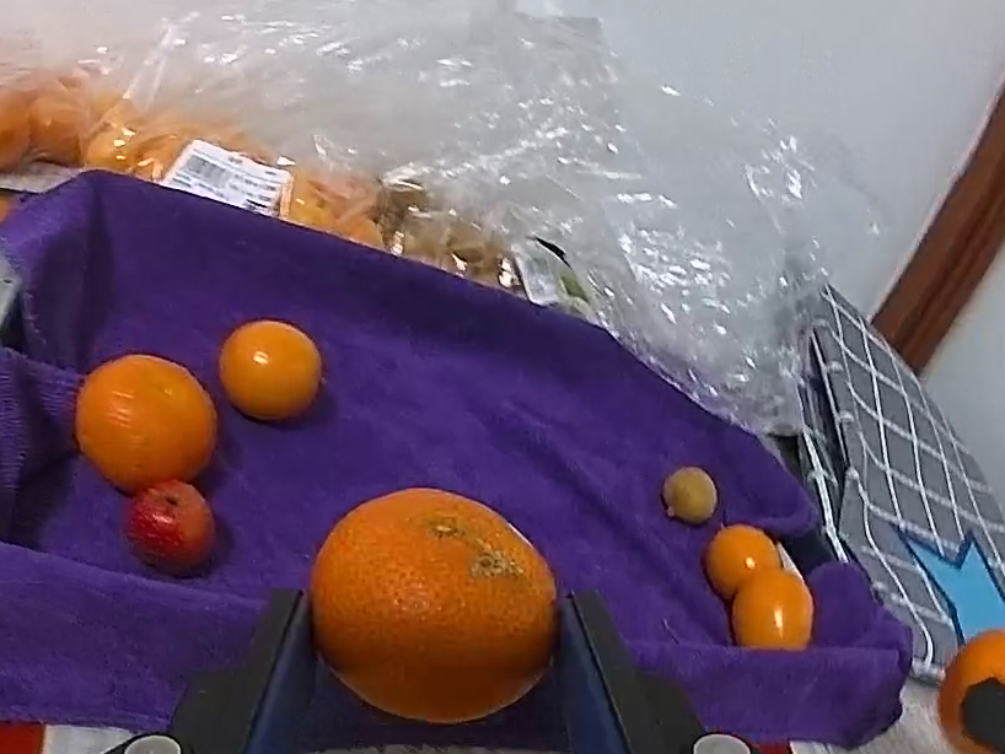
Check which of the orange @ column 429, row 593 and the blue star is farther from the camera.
The blue star
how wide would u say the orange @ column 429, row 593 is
Around 4 cm
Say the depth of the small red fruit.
Around 18 cm
